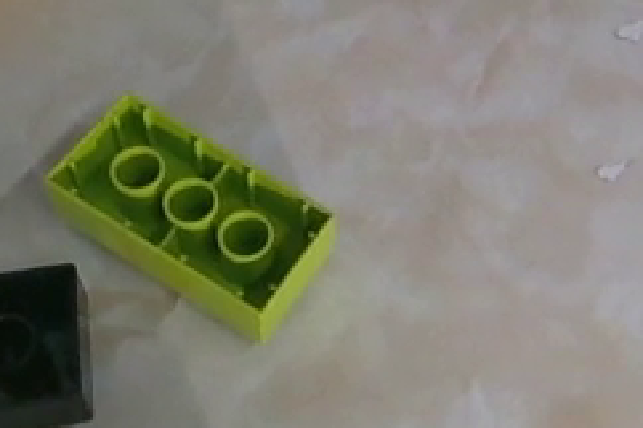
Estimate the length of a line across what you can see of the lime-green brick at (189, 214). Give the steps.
Actual size ≈ 3.5 cm
Edges: (152, 276), (227, 153)
Size in pixels = sqrt((227 - 152)^2 + (276 - 153)^2) = 144 px
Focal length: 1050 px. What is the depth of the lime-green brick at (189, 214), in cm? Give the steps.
Depth = focal length * actual size / size in pixels = 1050 * 3.5 / 144 = 25.5 cm
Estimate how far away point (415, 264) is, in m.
0.275
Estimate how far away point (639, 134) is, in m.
0.306
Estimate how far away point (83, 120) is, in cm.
28.5
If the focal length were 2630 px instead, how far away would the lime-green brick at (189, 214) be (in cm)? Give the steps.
Depth = focal length * actual size / size in pixels = 2630 * 3.5 / 144 = 63.9 cm
